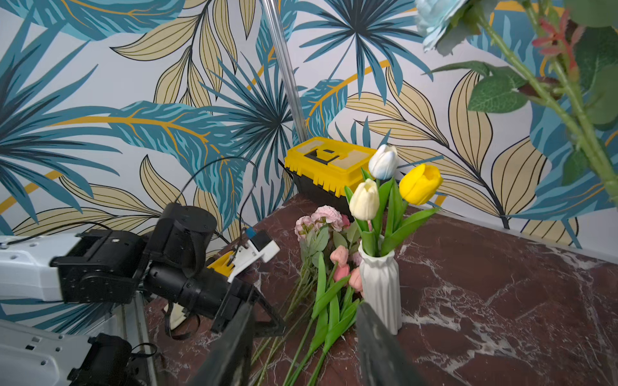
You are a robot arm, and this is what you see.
measured fingertip distance to the white vase @ [379, 288] - 11.0 in
